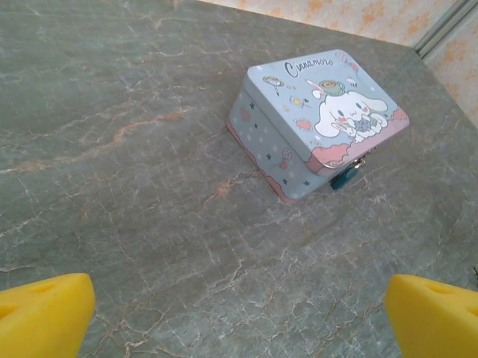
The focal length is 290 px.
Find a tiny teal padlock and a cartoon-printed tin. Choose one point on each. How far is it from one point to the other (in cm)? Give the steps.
Tiny teal padlock: at (337, 183), depth: about 33.7 cm
Cartoon-printed tin: at (309, 113), depth: about 27.9 cm
Offset across the image: about 8.2 cm
Depth offset = 33.7 - 27.9 = 5.8 cm
Straight-line distance = sqrt(offset across the image^2 + depth offset^2) = sqrt(8.2^2 + 5.8^2) = 10.0 cm
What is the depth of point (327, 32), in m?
0.566
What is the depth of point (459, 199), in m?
0.423
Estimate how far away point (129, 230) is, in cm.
24.0
